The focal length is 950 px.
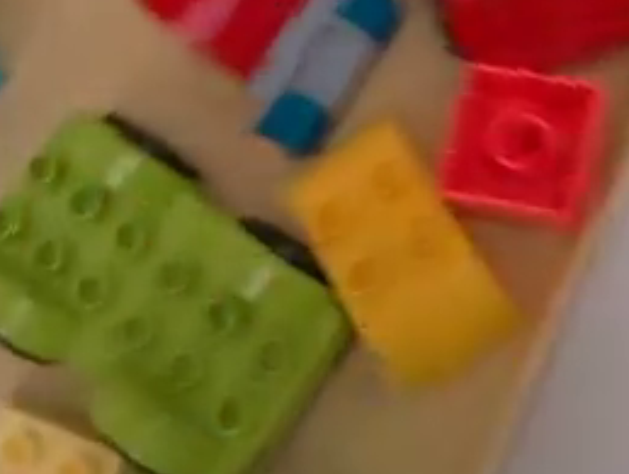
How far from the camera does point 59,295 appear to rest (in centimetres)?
24.2

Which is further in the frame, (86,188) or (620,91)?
(86,188)

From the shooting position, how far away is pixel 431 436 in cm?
22.3

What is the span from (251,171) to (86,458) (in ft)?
0.268

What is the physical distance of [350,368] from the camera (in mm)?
234

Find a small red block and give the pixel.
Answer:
(525,144)

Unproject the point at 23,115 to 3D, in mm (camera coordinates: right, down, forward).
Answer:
(-81, -34, 284)

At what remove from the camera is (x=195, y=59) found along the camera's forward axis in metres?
0.268

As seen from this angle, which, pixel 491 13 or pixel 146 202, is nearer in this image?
pixel 491 13

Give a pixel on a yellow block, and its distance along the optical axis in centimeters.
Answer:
(399, 251), 21.4 centimeters

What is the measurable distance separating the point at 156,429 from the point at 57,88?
11.2cm

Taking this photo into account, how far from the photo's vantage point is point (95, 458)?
234 millimetres

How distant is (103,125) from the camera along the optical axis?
0.801 ft

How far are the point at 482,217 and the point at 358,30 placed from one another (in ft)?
0.184

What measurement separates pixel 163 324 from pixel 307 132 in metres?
0.058

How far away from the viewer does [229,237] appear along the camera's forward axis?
0.224m

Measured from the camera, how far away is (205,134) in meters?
0.262

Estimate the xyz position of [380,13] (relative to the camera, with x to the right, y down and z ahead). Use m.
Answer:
(0.017, -0.055, 0.236)

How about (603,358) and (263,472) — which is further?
(263,472)
